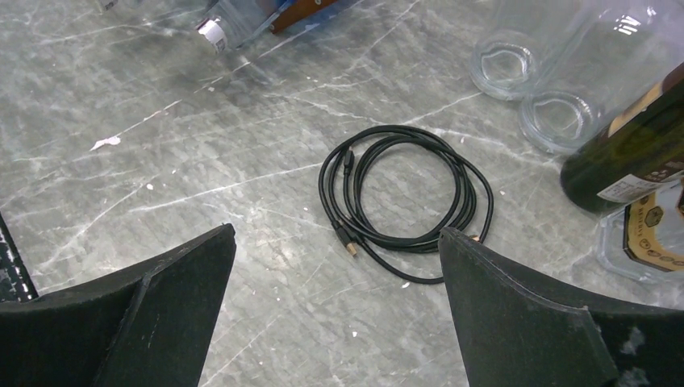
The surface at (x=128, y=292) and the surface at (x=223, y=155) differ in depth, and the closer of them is the surface at (x=128, y=292).
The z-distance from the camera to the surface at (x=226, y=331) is 0.321 m.
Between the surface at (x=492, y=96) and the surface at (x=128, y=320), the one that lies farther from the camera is the surface at (x=492, y=96).
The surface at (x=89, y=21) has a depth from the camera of 0.478 m.
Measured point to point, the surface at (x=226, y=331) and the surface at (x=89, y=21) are 0.466 m apart.
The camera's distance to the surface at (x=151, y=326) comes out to 0.088 m.
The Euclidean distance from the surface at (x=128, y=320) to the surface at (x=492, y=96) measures 0.460 m.
